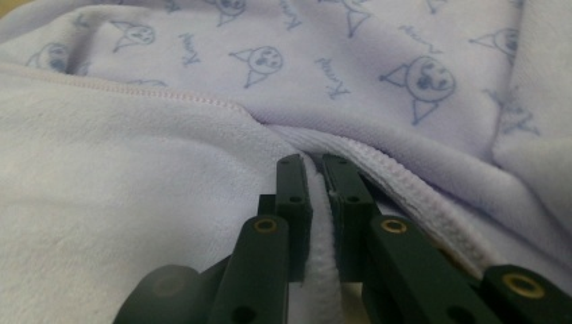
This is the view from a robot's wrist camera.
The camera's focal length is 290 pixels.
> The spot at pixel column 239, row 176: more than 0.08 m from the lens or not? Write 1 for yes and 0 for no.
1
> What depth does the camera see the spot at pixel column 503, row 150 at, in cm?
11.0 cm
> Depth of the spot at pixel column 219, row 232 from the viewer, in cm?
11.0 cm
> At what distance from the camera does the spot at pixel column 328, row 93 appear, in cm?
15.4 cm
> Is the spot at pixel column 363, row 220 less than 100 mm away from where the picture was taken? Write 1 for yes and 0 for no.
1
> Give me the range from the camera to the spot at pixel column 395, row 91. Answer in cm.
14.8 cm
